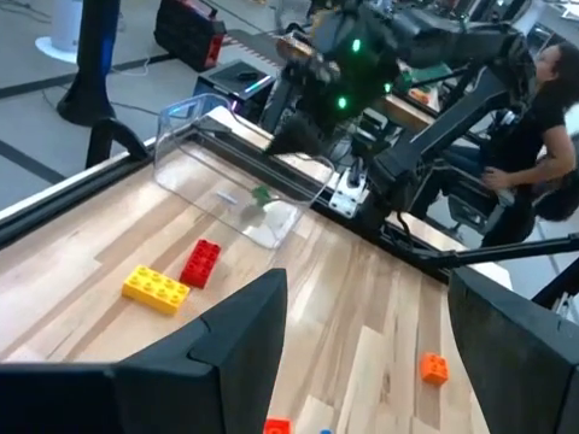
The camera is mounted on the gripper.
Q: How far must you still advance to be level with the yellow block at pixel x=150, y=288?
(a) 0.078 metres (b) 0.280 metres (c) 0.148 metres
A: b
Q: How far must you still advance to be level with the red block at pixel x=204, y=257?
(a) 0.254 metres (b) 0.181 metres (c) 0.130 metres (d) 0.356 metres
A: d
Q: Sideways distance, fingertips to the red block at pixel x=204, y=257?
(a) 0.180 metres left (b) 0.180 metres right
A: a
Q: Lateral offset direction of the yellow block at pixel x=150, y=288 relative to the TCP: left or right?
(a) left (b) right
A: a
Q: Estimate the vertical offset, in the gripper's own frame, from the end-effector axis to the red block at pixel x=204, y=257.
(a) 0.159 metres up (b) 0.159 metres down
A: b
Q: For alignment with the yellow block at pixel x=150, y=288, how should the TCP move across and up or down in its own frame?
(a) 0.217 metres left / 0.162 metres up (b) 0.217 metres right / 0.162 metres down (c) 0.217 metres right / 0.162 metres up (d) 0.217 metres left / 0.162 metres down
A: d
